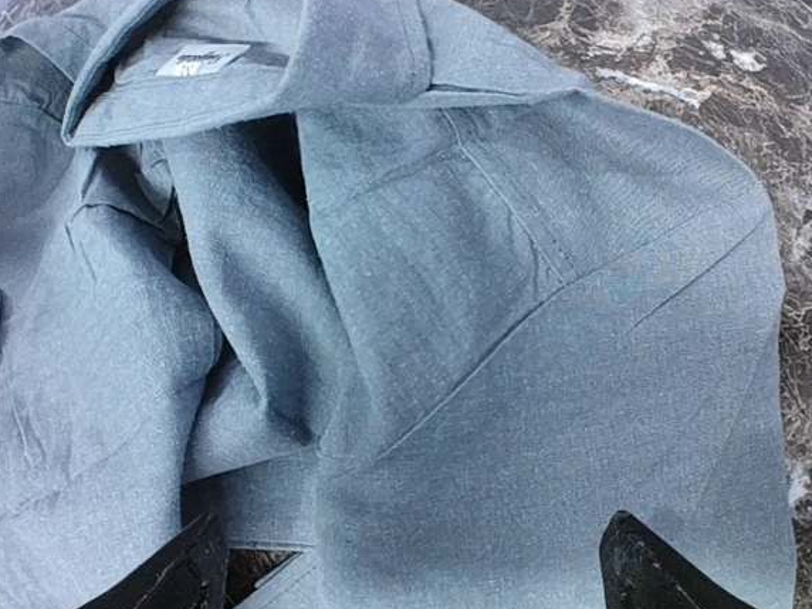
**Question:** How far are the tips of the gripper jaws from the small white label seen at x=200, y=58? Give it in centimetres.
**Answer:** 17.4

